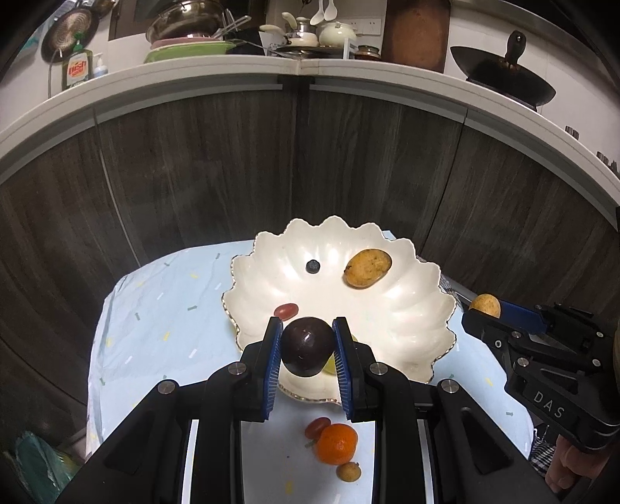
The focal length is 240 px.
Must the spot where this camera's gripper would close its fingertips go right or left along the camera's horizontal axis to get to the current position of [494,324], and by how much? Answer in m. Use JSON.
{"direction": "right", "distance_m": 0.120}

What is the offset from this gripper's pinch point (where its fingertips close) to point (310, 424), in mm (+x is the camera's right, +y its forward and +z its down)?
(4, 73, 131)

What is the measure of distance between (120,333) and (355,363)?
1.108 feet

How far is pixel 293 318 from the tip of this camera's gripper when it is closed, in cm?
18.0

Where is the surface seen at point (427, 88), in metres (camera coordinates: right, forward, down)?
(0.201, 0.279, -0.290)

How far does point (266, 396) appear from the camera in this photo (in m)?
0.066

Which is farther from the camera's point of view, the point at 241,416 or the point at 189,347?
the point at 189,347

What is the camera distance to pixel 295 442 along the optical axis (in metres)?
0.194

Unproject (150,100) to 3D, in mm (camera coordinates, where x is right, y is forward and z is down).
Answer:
(-254, 253, -261)

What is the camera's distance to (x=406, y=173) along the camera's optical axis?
1.357 ft

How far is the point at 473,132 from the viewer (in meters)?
0.283

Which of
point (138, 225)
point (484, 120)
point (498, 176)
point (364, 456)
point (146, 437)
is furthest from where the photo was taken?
point (138, 225)

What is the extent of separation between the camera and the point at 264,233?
1.090 ft

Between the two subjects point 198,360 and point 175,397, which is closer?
point 175,397

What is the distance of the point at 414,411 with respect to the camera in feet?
0.170

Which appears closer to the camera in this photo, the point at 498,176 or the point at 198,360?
the point at 198,360

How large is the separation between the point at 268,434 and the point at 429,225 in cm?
45.0

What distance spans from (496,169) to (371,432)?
0.432m

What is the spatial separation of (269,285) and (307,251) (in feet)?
0.276

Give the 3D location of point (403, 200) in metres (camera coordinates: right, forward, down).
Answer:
(0.198, 0.448, -0.128)

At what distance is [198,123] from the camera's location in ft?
1.140

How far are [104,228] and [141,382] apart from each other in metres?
0.269

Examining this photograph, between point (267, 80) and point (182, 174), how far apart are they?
270mm

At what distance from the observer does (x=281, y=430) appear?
20.3cm

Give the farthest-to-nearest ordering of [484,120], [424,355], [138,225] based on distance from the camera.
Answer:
[138,225], [484,120], [424,355]

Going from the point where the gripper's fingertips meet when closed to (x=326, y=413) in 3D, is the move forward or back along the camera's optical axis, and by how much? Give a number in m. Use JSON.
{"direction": "forward", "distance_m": 0.089}

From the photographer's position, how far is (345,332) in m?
0.101
